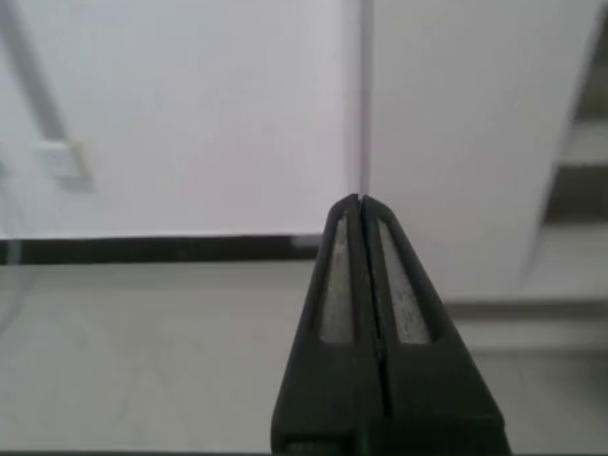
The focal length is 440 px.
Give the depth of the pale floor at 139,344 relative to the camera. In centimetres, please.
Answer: 70.7 cm
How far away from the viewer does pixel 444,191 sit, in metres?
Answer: 0.496 m
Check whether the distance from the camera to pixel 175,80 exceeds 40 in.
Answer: No
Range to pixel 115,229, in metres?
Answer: 0.808 m
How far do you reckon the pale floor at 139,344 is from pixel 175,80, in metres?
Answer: 0.418 m
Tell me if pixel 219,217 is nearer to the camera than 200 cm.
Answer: Yes
